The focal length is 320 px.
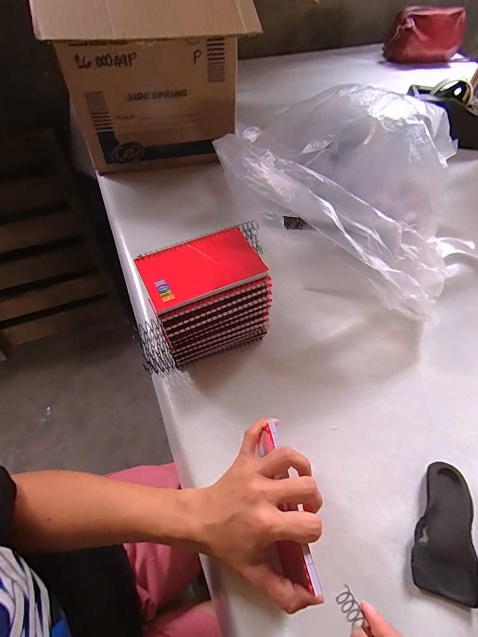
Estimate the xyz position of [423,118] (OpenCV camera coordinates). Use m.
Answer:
(0.259, -0.280, 0.446)

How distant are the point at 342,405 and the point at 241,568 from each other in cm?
21.5

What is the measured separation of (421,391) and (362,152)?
337 mm

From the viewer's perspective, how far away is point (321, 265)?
0.48 meters

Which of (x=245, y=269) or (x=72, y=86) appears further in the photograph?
(x=72, y=86)

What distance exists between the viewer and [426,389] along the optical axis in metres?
0.42

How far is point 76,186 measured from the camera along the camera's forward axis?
3.478 feet

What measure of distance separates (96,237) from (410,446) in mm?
1194

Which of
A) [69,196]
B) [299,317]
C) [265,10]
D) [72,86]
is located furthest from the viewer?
[69,196]

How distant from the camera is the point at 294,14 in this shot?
0.99 m

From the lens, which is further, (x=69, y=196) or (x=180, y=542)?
(x=69, y=196)

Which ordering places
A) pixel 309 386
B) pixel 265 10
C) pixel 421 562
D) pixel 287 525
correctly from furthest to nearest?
pixel 265 10, pixel 309 386, pixel 421 562, pixel 287 525

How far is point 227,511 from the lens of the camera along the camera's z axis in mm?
269

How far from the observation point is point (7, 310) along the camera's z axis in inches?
46.28

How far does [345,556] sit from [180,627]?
10.00 inches

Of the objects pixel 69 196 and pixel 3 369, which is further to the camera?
pixel 3 369

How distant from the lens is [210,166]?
2.135 ft

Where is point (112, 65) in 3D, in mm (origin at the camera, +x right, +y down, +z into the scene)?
(-195, -391, 493)

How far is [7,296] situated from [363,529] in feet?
4.30

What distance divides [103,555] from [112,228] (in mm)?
497

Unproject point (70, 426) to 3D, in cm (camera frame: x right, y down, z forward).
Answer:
(-61.3, 39.5, 115.2)

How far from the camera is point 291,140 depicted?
476 mm

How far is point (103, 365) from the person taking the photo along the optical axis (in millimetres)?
1261
